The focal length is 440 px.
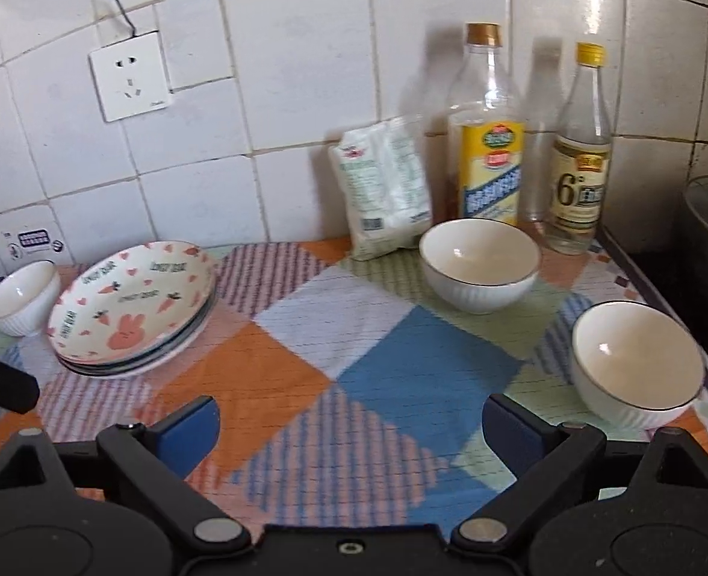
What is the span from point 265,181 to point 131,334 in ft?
0.77

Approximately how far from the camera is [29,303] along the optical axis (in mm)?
424

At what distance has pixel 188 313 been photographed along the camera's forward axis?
433 mm

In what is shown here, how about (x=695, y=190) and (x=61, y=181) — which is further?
(x=61, y=181)

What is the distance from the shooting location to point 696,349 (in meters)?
0.28

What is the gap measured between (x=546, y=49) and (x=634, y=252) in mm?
339

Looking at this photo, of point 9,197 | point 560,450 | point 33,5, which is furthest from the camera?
point 9,197

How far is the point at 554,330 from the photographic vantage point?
0.40 metres

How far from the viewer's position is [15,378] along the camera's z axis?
0.15 metres

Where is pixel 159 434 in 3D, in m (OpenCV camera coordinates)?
(-0.045, 0.034, 0.094)

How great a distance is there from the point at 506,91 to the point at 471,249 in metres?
0.17

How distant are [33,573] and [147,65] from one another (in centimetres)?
50.6

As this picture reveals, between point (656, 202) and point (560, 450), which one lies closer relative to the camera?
point (560, 450)

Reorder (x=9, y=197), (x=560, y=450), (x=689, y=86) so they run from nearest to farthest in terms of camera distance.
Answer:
(x=560, y=450) → (x=689, y=86) → (x=9, y=197)

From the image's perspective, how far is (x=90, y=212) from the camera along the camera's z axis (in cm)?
52.4

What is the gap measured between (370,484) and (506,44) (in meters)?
0.45

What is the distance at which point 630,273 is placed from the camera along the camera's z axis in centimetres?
46.2

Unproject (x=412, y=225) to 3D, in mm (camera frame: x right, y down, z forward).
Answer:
(65, -69, 495)

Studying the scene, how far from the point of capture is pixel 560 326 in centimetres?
40.3

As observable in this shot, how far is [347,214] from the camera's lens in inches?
21.56

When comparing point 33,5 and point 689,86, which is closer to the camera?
point 33,5

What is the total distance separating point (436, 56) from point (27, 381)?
1.524 ft

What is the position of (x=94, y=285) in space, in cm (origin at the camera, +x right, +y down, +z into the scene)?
(-31.1, -0.5, 47.4)
